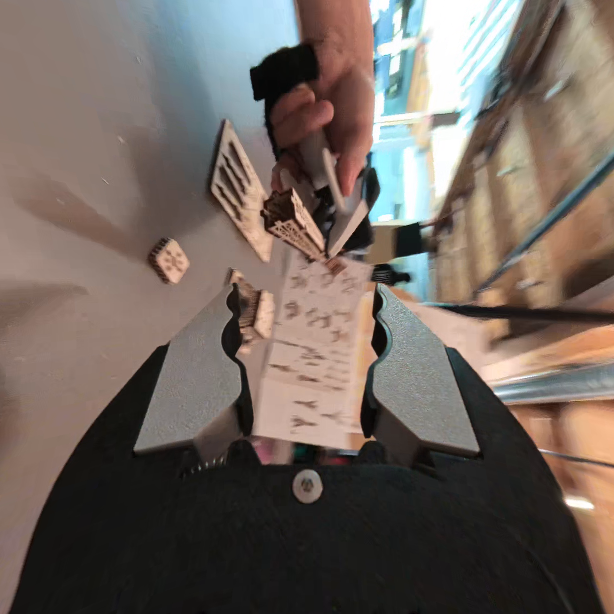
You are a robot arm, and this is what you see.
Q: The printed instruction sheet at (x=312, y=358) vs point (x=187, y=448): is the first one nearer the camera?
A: No
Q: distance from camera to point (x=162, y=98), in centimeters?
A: 18.9 cm
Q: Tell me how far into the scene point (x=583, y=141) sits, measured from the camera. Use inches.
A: 125.3 in
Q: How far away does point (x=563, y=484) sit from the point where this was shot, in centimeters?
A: 308.6 cm
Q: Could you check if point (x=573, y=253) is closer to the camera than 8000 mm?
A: Yes
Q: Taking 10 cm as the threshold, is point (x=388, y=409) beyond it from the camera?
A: No
